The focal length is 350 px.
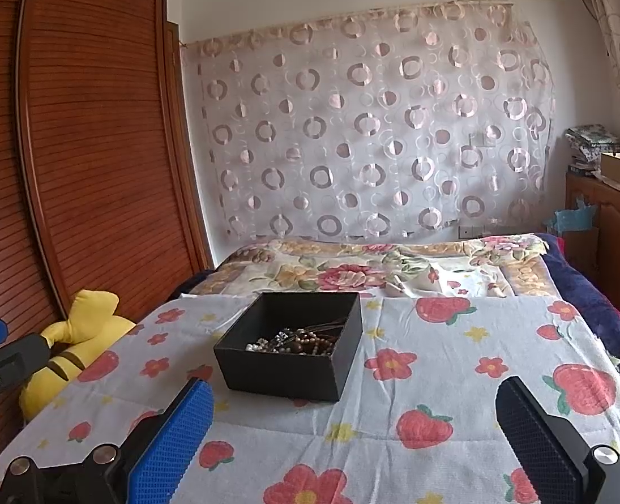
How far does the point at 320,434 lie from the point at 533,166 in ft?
7.007

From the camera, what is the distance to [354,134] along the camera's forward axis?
204.7cm

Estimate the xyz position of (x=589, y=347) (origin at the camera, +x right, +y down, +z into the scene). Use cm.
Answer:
(31.2, 10.3, 28.8)

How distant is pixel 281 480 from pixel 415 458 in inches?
4.28

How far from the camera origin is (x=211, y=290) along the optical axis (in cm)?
122.7

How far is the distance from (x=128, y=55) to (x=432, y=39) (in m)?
1.643

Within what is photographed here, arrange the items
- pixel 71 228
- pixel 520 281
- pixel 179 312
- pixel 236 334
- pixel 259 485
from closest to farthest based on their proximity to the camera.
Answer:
pixel 259 485 → pixel 236 334 → pixel 179 312 → pixel 71 228 → pixel 520 281

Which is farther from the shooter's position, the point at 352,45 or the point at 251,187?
the point at 251,187

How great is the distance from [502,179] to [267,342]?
1.977 m

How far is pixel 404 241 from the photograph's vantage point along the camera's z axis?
2192 millimetres

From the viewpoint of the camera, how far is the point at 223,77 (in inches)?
82.88

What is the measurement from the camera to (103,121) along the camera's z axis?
0.964 m

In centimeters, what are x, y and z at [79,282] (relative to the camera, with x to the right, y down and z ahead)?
(-69.2, 7.1, 87.3)

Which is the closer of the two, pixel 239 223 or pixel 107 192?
pixel 107 192

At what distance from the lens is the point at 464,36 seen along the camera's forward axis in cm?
165.8

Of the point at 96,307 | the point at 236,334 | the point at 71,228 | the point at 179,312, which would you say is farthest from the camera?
the point at 71,228

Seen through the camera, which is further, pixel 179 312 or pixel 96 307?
pixel 96 307

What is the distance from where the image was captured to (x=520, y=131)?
1.738 meters

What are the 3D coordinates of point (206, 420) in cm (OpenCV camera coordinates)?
(-3.7, 5.6, 10.5)

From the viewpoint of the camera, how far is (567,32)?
1431 mm

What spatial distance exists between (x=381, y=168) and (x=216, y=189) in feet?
3.729

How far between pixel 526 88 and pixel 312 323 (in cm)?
207.9

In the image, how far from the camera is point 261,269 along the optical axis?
4.498 ft
